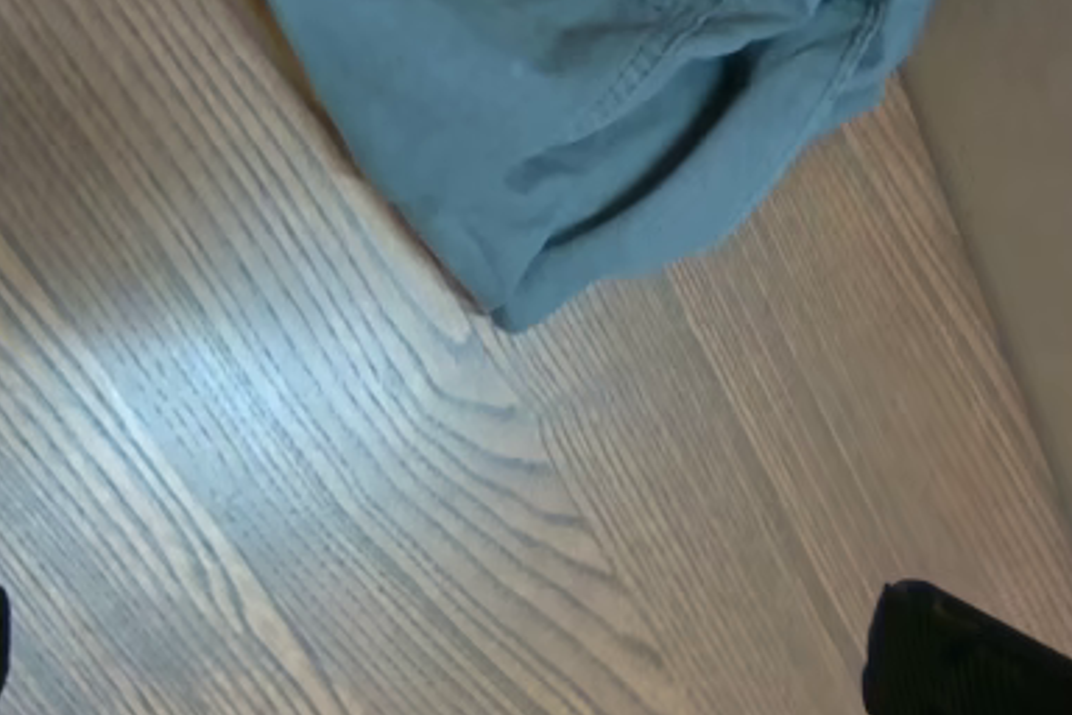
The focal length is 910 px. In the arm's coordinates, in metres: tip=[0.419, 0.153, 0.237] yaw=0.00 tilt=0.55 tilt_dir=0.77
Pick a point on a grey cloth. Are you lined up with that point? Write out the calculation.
Grey cloth: at (596, 9)
Going straight down, the gripper lands at: (155, 336)
Gap right in the picture ≈ 0.145 m
Gap up in the picture ≈ 0.117 m
Picture right, in the arm's axes = (cos(yaw), sin(yaw)) = (cos(0.00), sin(0.00)) = (1.000, 0.000)
Picture up, in the arm's axes = (-sin(yaw), cos(yaw)) = (0.000, 1.000)
Move = gap right × picture right + gap up × picture up = 0.145 × (1.000, 0.000) + 0.117 × (0.000, 1.000) = (0.145, 0.117) m
New position = tip + move = (0.419, 0.153) + (0.145, 0.117) = (0.564, 0.270) m
Length of the move = √(0.145² + 0.117²) = 0.186 m
Lined up (within 0.02 m)? 0.186 ≥ 0.02, so no
